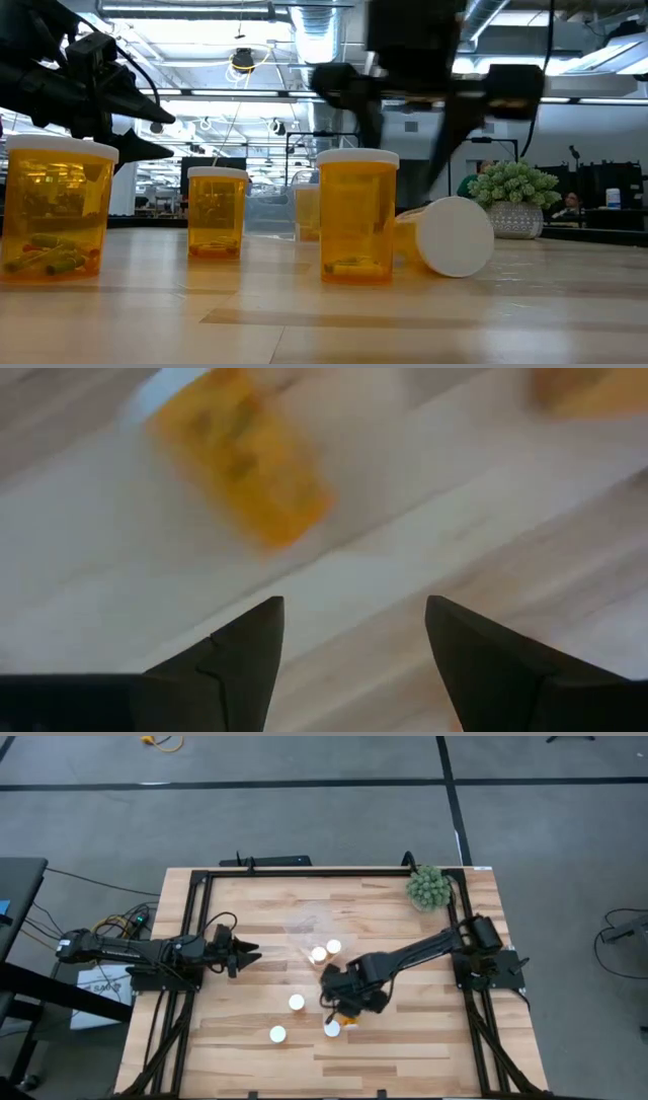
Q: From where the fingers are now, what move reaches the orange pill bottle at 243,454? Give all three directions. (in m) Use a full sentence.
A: The arm brings its fingertips to the orange pill bottle at 243,454 by translating the gripper 0.047 meters left, 0.045 meters up and 0.057 meters forward.
